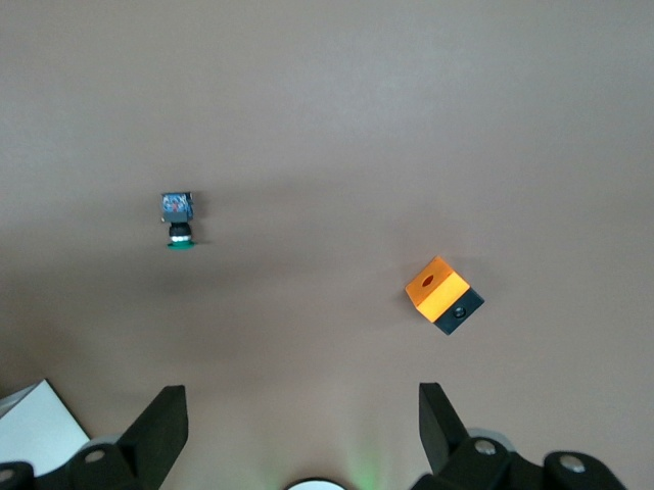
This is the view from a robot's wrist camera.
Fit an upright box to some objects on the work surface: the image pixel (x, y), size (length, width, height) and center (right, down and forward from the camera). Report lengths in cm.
- orange and black block: [438, 292], [7.2, 7.1, 7.7], [16.4, 6.6, 56.9] cm
- small blue toy figure: [177, 208], [7.8, 4.0, 2.8], [-20.5, -3.6, 55.5] cm

